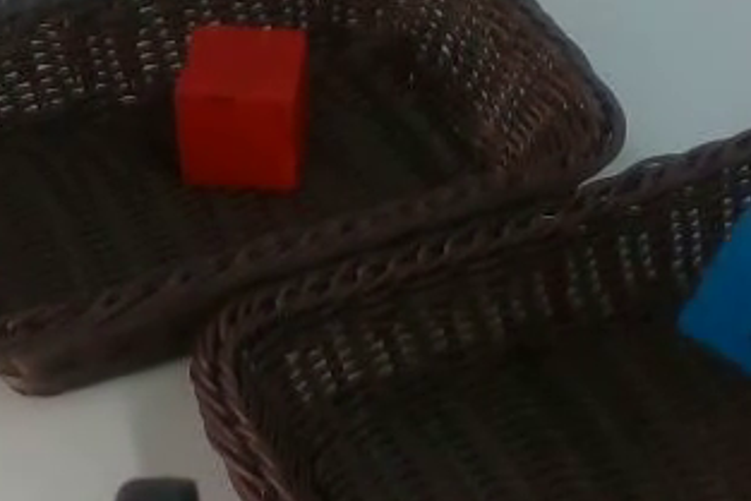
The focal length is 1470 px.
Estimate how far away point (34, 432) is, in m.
0.55
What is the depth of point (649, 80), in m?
0.69
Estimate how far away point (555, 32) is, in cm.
61.3
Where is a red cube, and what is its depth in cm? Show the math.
Position in the image: (241, 97)
Edge pixels: (241, 27), (241, 185)
Size in pixels = 185 - 27 = 158 px
Actual size ≈ 6.6 cm
Distance = focal length · actual size / size in pixels = 1470 · 6.6 / 158 = 61.4 cm
